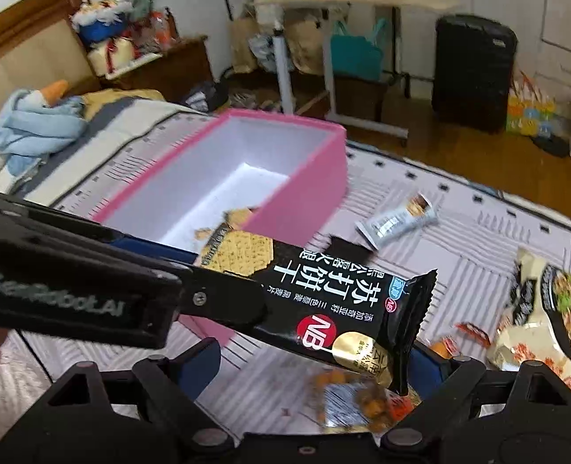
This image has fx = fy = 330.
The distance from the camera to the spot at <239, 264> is 16.7cm.
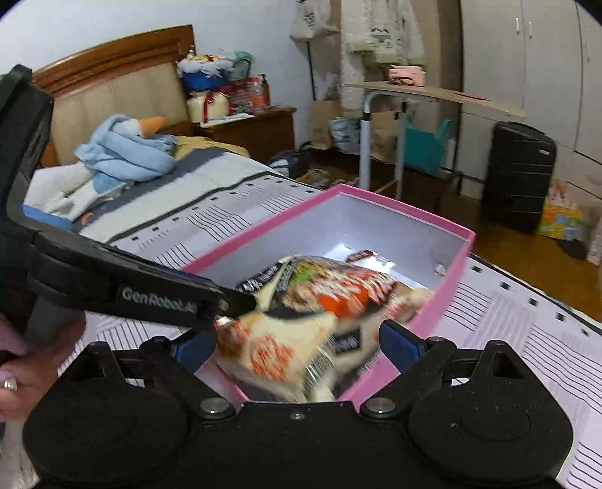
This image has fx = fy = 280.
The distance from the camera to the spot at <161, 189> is 75.5cm.
